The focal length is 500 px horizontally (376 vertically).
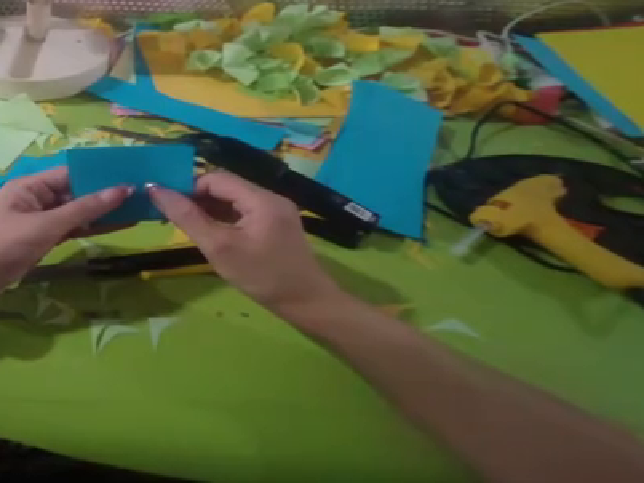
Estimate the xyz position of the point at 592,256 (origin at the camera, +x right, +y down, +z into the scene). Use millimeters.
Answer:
(169, 5, 525)

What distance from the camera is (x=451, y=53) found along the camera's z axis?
28.18 inches

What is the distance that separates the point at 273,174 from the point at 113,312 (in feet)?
0.635

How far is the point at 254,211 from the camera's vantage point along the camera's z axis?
1.041 feet

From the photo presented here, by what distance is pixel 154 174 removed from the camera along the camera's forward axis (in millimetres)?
309

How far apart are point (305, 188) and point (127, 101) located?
0.219 m

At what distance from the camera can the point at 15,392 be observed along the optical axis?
0.952ft

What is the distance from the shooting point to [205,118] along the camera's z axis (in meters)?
0.528

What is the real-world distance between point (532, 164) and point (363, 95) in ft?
0.559

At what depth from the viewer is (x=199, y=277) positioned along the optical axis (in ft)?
1.304

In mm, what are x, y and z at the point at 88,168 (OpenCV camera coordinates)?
(-125, -53, 294)

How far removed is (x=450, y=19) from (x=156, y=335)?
703 millimetres

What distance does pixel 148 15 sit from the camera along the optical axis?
1.965ft

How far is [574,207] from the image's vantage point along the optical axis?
0.608 m

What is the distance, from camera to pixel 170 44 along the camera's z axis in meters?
0.569

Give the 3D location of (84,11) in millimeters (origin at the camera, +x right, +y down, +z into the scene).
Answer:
(-256, -391, 570)
